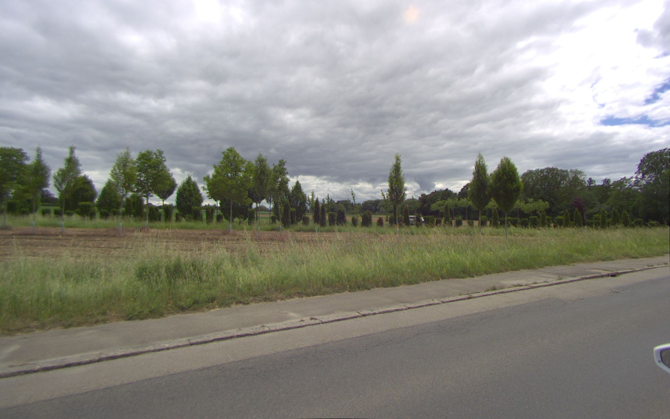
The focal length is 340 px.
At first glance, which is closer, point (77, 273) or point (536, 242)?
point (77, 273)

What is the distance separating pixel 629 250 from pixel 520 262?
7279 mm

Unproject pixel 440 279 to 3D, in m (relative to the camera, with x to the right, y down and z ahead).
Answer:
(2.39, 1.50, 7.97)

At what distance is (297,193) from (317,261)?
1324 inches

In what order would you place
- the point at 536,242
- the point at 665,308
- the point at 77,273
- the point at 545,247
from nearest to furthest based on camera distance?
1. the point at 665,308
2. the point at 77,273
3. the point at 545,247
4. the point at 536,242

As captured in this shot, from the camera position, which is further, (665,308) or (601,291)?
(601,291)

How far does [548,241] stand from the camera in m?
13.4

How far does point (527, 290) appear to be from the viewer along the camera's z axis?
23.3ft

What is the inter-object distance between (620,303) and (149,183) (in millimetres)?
23871

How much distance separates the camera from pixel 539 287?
7.37 metres

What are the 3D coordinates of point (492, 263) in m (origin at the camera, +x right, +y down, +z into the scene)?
(4.28, 1.36, 9.50)

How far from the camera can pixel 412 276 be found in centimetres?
780

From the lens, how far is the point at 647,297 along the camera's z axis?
650cm

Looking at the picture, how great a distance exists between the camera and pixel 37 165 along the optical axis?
20.0m

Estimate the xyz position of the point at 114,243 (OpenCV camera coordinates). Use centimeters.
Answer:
(-946, 127, 1461)

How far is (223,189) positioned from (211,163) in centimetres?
172

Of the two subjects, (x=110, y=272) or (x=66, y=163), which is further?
(x=66, y=163)

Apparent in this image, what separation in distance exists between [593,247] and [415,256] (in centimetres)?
875

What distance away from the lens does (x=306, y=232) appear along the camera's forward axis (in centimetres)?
2488

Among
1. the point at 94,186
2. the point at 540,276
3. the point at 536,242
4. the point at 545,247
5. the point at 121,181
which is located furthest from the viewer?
the point at 94,186

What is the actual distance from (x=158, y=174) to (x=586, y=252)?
23.8 metres

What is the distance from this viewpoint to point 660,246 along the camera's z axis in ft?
51.5

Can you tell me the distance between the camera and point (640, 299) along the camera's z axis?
6377mm
